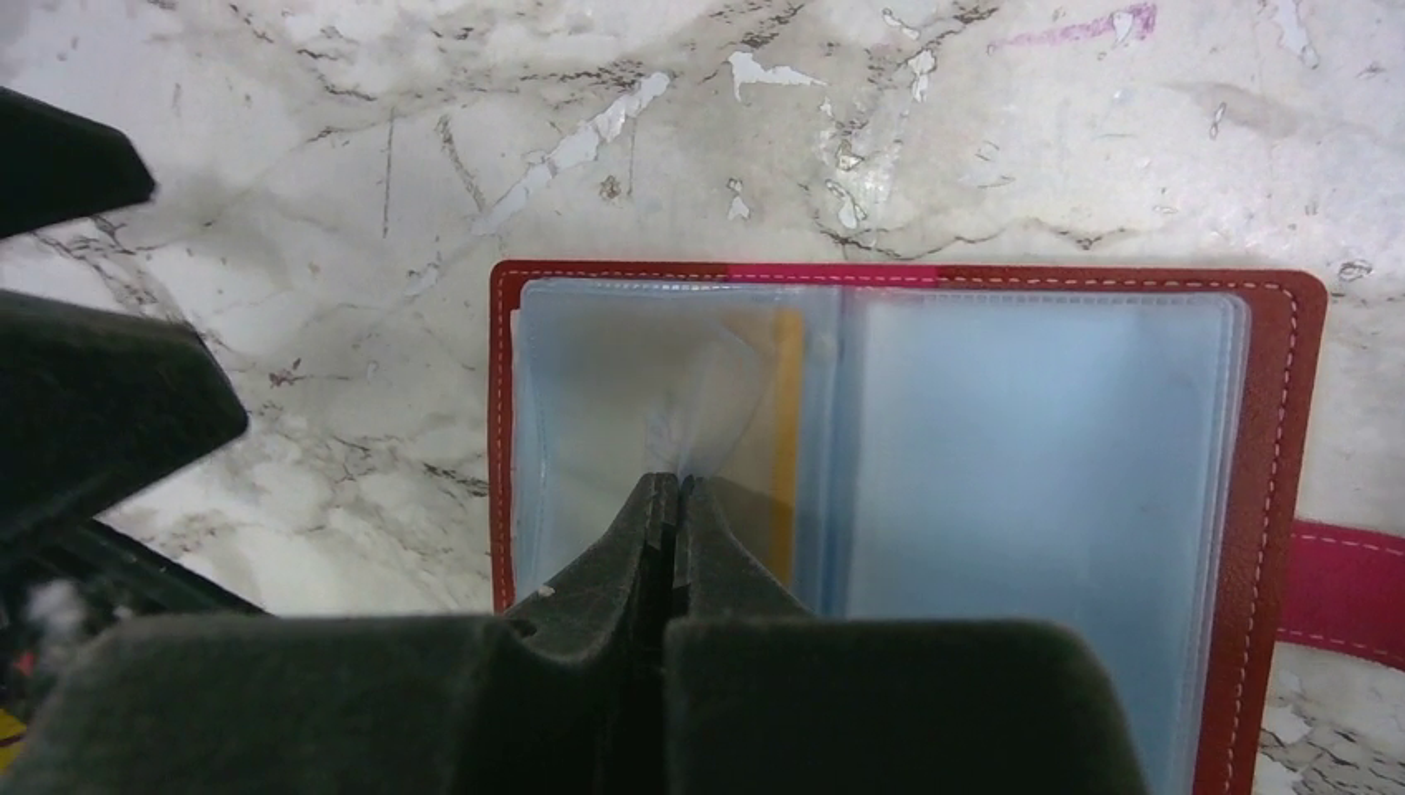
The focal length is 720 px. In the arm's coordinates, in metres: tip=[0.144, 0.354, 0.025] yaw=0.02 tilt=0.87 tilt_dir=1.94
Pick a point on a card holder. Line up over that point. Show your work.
Card holder: pixel (1031, 446)
Where the gripper would land: (702, 483)
Error right in the picture ≈ 0.067 m
Error up in the picture ≈ 0.011 m
Picture right, in the arm's axes = (cos(yaw), sin(yaw)) = (cos(0.02), sin(0.02)) = (1.000, 0.020)
Picture up, in the arm's axes = (-sin(yaw), cos(yaw)) = (-0.020, 1.000)
Move = error right * picture right + error up * picture up = 0.067 * (1.000, 0.020) + 0.011 * (-0.020, 1.000) = (0.067, 0.012) m
New position = tip + move = (0.144, 0.354) + (0.067, 0.012) = (0.211, 0.366) m
Length of the move = sqrt(0.067^2 + 0.012^2) = 0.068 m
Lined up before moving (within 0.02 m)? 0.068 >= 0.02, so no
